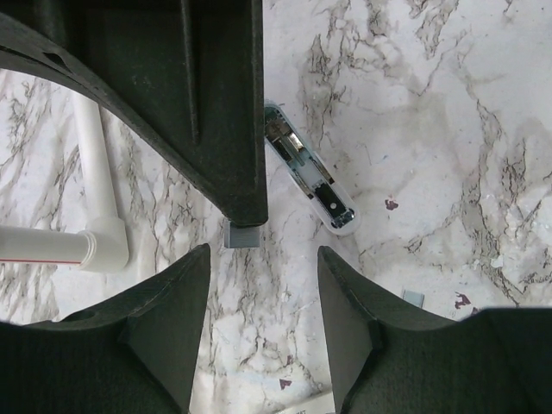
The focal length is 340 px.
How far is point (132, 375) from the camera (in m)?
0.071
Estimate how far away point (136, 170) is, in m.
0.345
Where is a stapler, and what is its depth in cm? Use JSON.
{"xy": [310, 170], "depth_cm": 25.5}
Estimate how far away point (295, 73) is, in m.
0.304
